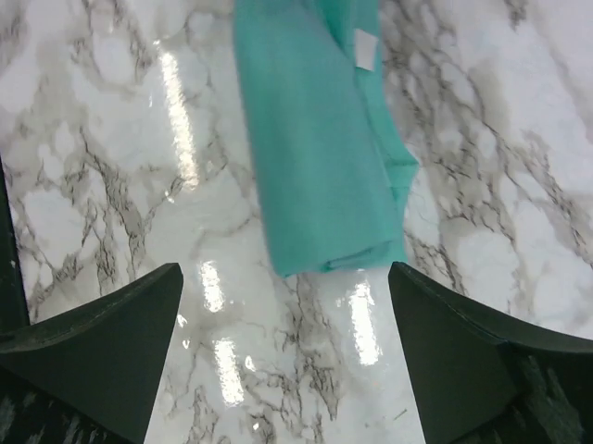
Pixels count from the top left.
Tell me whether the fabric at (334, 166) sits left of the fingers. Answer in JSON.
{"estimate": false}

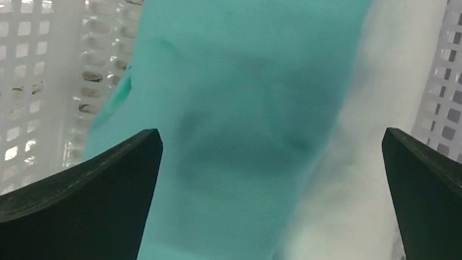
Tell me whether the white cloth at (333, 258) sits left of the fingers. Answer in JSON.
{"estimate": false}

